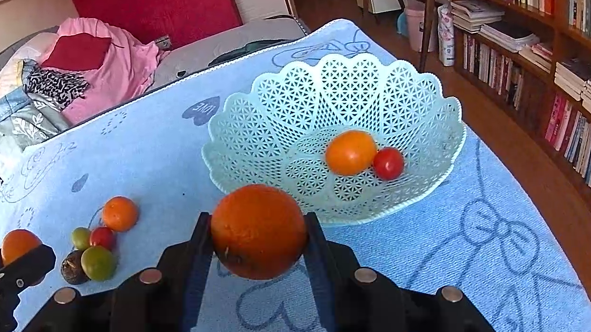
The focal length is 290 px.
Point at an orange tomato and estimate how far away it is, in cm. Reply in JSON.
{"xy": [350, 151], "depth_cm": 22.3}
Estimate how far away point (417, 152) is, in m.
0.221
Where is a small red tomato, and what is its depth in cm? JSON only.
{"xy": [388, 163], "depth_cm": 21.2}
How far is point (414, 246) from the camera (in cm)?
17.3
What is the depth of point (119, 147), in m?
0.423
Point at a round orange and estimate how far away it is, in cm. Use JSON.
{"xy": [259, 231], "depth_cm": 9.6}
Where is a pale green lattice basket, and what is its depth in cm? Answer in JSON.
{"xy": [297, 93], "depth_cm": 31.3}
